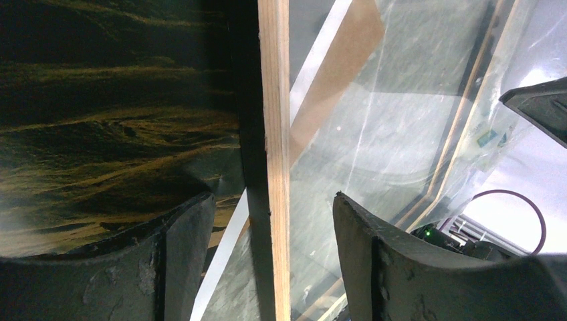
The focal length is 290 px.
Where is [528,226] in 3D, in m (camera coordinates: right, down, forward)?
(0.594, 0.155, 0.689)

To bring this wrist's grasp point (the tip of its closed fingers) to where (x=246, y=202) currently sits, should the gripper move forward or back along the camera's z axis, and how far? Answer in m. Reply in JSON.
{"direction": "forward", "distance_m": 0.023}

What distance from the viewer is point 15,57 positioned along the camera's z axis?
8.0 centimetres

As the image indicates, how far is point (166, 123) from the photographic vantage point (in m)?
0.118

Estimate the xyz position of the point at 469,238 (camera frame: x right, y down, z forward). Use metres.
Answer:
(0.470, 0.191, 0.719)

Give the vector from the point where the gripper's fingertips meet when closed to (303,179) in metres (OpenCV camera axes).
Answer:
(0.021, -0.005, 0.062)

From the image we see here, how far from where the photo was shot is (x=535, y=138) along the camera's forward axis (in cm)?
57.7

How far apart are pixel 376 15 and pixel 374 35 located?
1.1 centimetres

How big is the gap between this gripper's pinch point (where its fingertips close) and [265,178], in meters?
0.010

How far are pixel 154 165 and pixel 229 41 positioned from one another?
0.061 meters

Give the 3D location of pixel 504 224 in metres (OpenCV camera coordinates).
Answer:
(0.569, 0.159, 0.732)

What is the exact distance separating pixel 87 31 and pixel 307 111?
0.112 metres

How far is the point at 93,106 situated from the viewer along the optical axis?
98 millimetres

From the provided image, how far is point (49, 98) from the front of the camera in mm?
89

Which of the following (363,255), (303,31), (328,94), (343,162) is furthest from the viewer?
(343,162)

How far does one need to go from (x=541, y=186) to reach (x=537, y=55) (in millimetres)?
293

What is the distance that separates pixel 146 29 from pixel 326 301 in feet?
1.212

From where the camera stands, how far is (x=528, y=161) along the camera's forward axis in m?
0.611

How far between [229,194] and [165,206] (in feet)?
0.118

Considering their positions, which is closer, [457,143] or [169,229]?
[169,229]

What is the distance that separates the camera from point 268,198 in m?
0.156

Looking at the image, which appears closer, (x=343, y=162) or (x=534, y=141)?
(x=343, y=162)

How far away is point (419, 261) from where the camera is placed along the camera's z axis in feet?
0.203

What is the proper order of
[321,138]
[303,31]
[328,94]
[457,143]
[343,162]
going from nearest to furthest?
[303,31]
[328,94]
[321,138]
[343,162]
[457,143]

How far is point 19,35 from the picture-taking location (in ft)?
0.259

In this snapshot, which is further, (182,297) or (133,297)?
(182,297)

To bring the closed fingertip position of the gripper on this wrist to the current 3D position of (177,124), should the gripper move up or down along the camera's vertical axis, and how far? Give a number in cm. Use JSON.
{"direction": "up", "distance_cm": 3.4}
